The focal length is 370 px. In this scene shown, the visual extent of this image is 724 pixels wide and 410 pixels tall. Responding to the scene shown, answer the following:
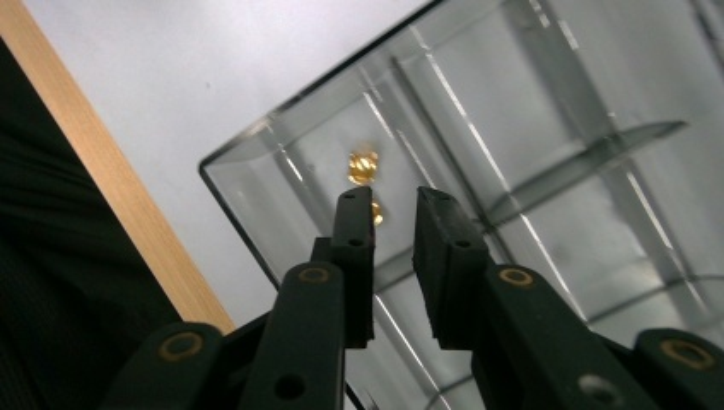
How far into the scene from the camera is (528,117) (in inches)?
5.22

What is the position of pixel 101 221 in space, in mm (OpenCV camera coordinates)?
(-157, 10, 223)

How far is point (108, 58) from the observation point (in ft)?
0.488

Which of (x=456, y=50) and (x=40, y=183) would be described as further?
(x=40, y=183)

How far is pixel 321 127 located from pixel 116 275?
0.173m

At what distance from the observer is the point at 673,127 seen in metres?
0.128

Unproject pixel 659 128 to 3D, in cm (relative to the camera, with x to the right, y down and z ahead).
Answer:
(10.4, -2.6, 12.8)

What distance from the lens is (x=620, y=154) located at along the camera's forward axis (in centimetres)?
13.1

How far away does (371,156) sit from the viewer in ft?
0.461

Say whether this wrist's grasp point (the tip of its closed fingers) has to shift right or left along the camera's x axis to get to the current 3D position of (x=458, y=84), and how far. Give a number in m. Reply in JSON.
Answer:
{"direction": "right", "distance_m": 0.026}

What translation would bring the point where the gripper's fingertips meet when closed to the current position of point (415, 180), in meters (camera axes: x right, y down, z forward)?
(0.012, -0.016, 0.029)

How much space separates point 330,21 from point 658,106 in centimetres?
11.9

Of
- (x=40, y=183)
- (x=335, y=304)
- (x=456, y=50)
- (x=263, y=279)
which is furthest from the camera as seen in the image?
(x=40, y=183)

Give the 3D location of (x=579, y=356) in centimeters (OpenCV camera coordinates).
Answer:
(3.0, 2.1, 5.0)

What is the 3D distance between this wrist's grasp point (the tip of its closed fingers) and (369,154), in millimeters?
39

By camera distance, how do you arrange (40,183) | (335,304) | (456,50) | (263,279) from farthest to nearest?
(40,183) > (263,279) > (456,50) > (335,304)

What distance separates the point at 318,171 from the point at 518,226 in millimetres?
79

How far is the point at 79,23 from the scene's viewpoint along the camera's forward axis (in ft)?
0.484

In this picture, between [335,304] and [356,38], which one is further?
[356,38]

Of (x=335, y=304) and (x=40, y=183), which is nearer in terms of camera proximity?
(x=335, y=304)

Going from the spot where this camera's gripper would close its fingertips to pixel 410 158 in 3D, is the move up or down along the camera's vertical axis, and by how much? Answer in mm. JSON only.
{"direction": "up", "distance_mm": 24}

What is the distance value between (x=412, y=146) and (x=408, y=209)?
2.4 cm

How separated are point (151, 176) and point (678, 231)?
207mm

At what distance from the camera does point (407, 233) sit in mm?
145

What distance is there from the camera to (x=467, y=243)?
0.075 m

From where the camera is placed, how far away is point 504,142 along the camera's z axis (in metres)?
0.135
